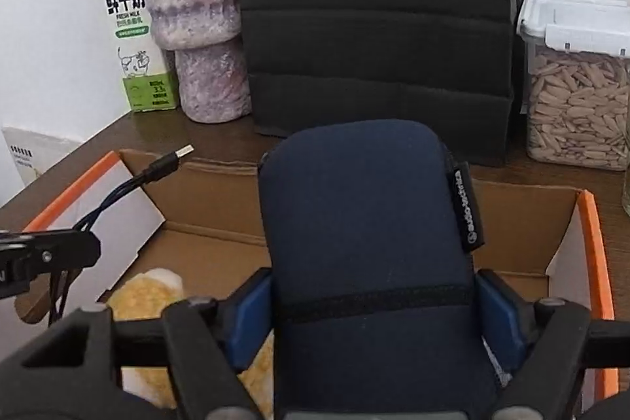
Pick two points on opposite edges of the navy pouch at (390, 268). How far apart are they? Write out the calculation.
Physical span ≈ 5.4 cm
Endpoints: (274, 278), (472, 262)
Span in pixels = sqrt((472 - 274)^2 + (278 - 262)^2) = 199 px
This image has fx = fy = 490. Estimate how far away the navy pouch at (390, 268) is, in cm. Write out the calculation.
Depth = focal length * physical span / span in pixels = 490 * 5.4 / 199 = 13.3 cm
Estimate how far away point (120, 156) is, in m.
0.334
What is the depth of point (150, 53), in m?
0.532
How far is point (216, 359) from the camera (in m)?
0.071
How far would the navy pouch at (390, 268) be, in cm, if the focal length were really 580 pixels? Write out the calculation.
Depth = focal length * physical span / span in pixels = 580 * 5.4 / 199 = 15.7 cm
